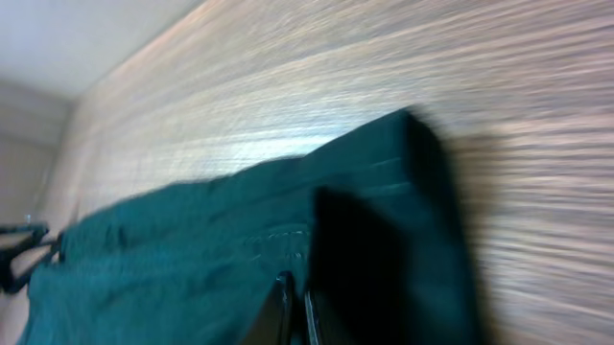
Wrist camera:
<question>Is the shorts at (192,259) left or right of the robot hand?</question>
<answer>left</answer>
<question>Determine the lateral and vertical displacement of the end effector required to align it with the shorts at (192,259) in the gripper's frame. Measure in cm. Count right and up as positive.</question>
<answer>[-6, -5]</answer>
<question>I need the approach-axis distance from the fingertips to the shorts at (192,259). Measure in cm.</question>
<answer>7</answer>
